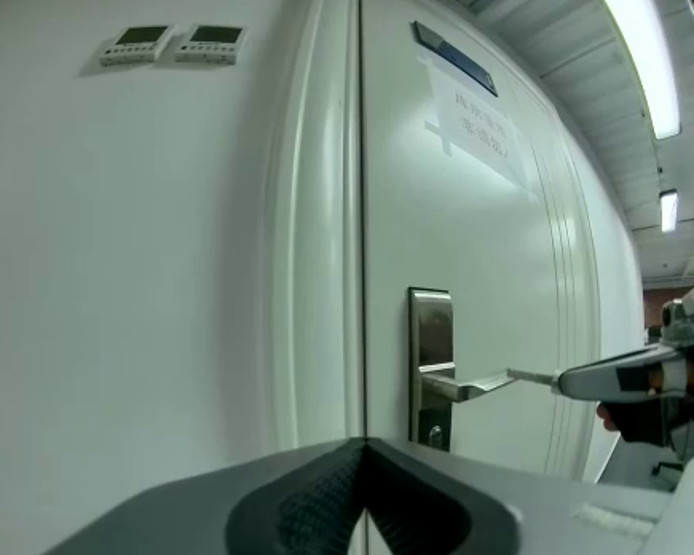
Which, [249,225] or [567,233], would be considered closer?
[249,225]

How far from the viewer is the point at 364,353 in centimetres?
25.6

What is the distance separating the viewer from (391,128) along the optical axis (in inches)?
13.23

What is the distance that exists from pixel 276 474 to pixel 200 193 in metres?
0.251

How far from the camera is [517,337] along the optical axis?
0.382 metres

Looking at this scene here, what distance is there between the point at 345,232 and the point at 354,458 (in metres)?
0.228

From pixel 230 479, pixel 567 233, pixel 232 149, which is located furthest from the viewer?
pixel 567 233

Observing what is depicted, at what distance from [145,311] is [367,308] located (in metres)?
0.220

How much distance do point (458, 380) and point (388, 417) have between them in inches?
4.92

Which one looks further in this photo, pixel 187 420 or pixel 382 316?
pixel 382 316

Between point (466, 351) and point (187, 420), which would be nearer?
point (187, 420)

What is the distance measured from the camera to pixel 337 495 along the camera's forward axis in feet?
0.224

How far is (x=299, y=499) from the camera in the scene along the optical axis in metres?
0.053

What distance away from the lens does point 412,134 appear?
0.351 metres

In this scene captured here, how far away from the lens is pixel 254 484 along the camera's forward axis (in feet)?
0.180

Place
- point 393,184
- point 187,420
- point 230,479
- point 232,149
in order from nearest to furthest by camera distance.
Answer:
point 230,479, point 187,420, point 232,149, point 393,184

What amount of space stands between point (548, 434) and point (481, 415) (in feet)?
1.127

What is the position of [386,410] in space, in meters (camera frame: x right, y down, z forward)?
(0.046, 0.154, 0.249)

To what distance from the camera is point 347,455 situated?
0.263 ft

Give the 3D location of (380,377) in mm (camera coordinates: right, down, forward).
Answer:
(38, 113, 254)

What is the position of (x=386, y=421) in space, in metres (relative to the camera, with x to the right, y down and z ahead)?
(0.046, 0.168, 0.246)

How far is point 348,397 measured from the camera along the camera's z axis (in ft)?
0.774

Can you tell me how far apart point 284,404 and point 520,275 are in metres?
0.476
